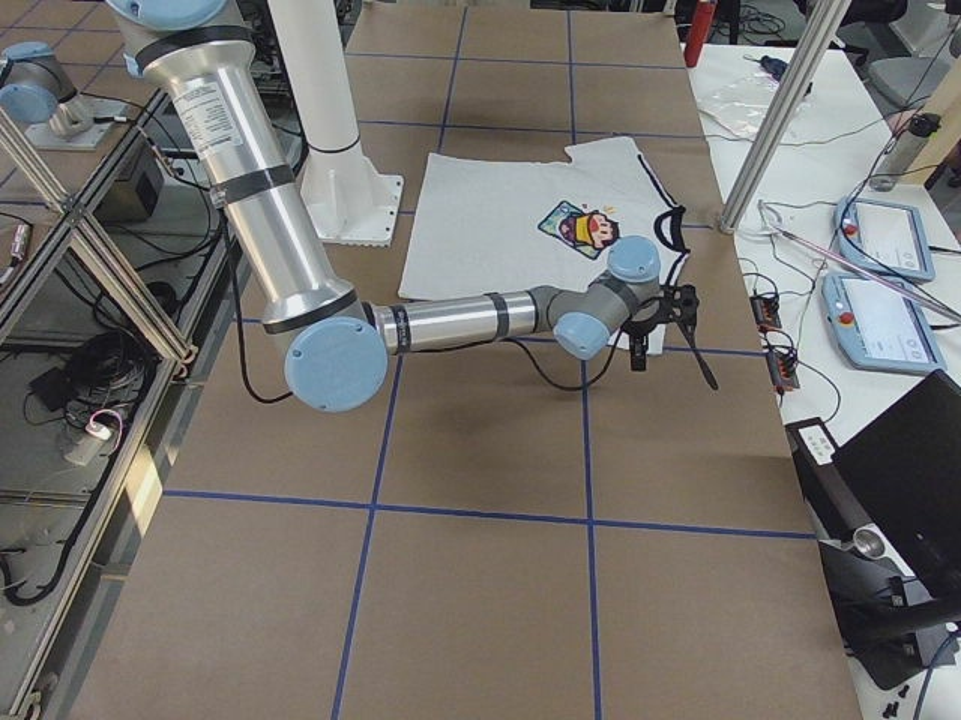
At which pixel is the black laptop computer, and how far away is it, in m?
(900, 473), 0.882 m
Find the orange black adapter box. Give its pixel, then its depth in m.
(765, 308), 1.384 m
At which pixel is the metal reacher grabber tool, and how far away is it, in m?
(771, 219), 1.621 m
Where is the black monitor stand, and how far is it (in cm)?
(889, 623), 90.8 cm
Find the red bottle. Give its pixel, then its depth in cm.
(700, 24), 200.2 cm
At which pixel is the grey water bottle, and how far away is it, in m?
(909, 131), 1.607 m
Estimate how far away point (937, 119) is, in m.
1.55
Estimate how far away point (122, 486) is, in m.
1.82
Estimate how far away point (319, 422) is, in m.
1.12
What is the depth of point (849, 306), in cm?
139.6
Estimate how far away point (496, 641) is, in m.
0.90
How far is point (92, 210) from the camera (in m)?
1.61
